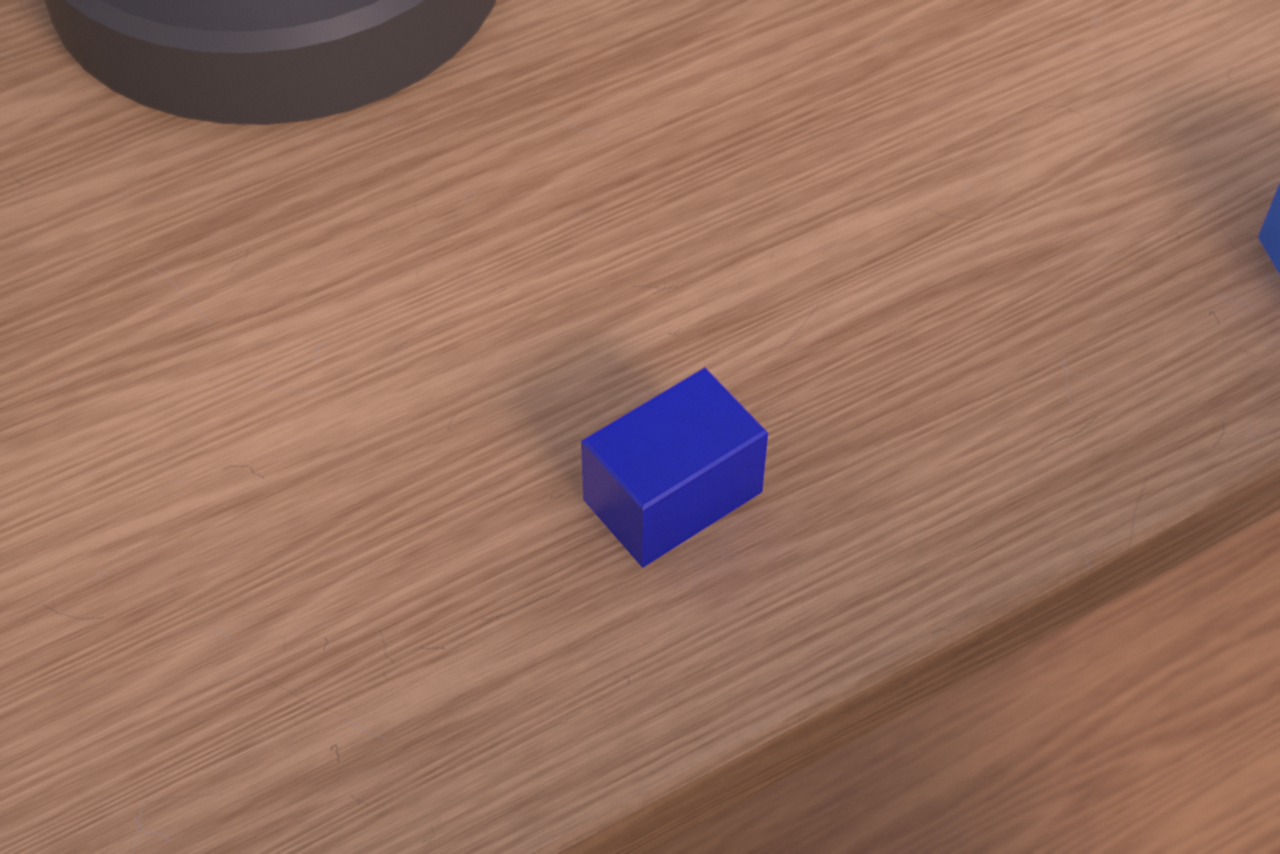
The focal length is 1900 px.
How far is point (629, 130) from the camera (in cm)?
53.7
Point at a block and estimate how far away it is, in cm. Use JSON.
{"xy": [673, 466], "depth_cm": 43.7}
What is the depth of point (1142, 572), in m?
0.476
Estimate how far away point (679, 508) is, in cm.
44.2
